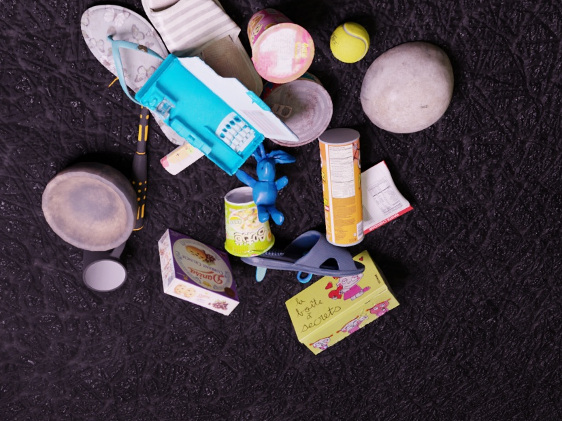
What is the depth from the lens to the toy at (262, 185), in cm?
112.9
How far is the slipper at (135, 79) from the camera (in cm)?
98.7
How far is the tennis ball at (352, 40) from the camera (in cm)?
104.3
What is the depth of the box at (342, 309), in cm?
135.1
